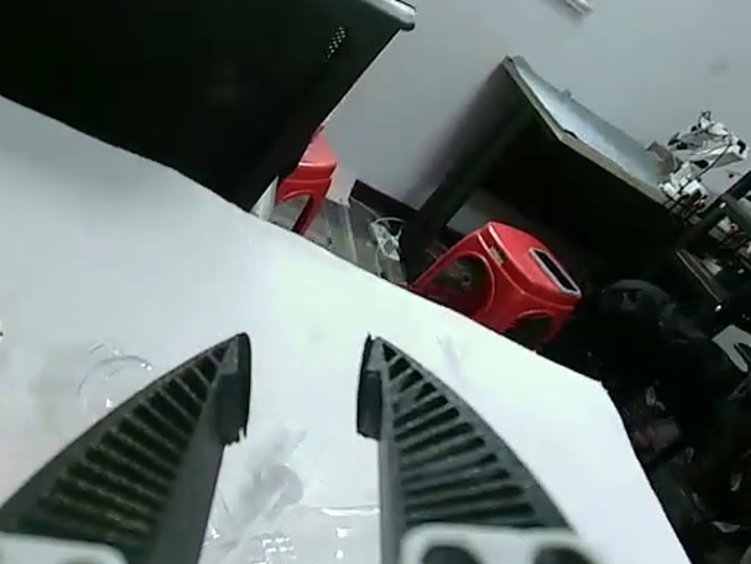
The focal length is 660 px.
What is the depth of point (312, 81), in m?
0.529
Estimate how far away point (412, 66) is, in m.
2.045
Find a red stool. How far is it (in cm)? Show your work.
Pixel: (498, 277)
Opposite edges: (448, 252), (572, 311)
Apparent span = sqrt((572 - 448)^2 + (311 - 252)^2) = 137 px
True span ≈ 33.9 cm
Depth = focal length * true span / apparent span = 660 * 33.9 / 137 = 163.3 cm
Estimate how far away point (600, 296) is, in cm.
170.3
